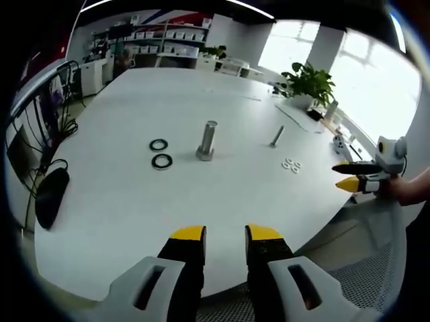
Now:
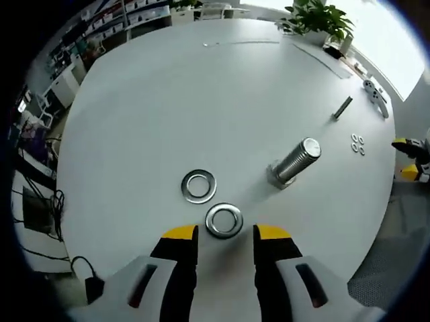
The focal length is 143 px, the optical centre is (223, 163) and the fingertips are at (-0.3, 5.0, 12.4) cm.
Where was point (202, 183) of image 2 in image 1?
[160, 145]
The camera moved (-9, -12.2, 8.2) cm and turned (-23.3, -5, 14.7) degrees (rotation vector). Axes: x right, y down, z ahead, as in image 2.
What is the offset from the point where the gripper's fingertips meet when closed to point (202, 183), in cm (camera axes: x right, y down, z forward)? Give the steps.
In image 1: (160, 145)
Lens distortion: small
Corrected for the turn = (160, 145) rotated by (23.3, 5, -14.7) degrees = (157, 99)
Parallax in y = 99 - 183 = -84 px
Pixels from centre = 99 - 163 = -64 px
Depth = (focal length * move down - pixels from centre * move ahead) / parallax = (143 * (-12.2) - (-64) * 8.2) / (-84) = (-1744.6 - (-524.8)) / (-84) = -1219.8 / (-84) = 14.5 cm
Right of the camera = (x - centre x) * depth / focal length = (202 - 223) * 14.5 / 143 = -2.1 cm
Down from the camera = (y - centre y) * depth / focal length = (183 - 163) * 14.5 / 143 = 2.0 cm
Offset = (right, down, depth) - fingertips = (-2.1, 2.0, 14.5) - (-0.3, 5.0, 12.4) = (-1.8, -3.0, 2.1) cm
Is that point where the fingertips would close? no
